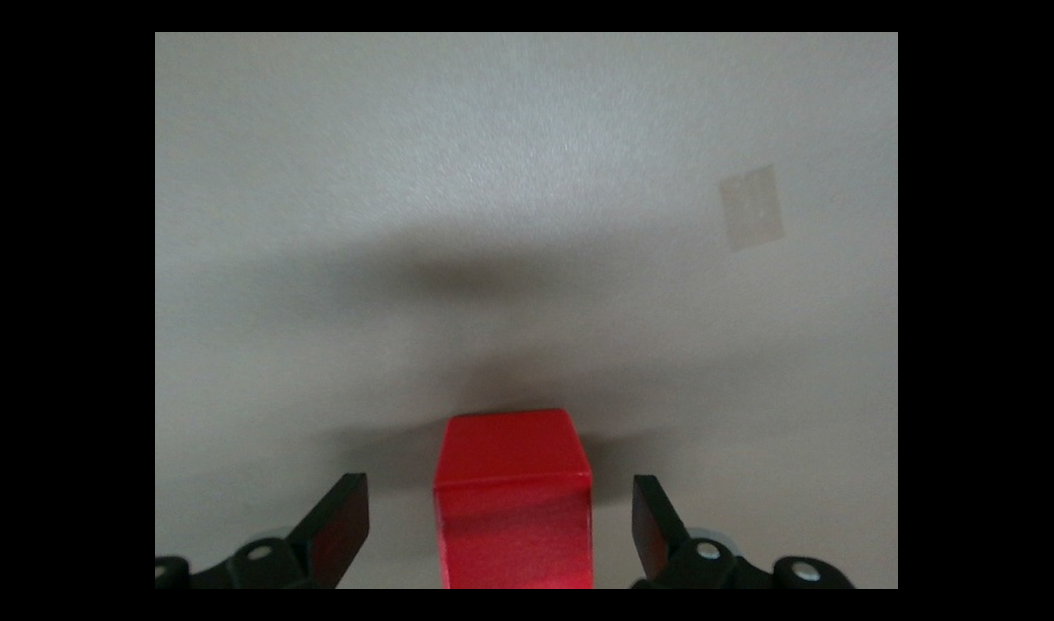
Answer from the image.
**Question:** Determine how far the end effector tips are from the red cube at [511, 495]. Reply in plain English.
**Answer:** The red cube at [511, 495] lies roughly 1.1 inches from the fingertips.

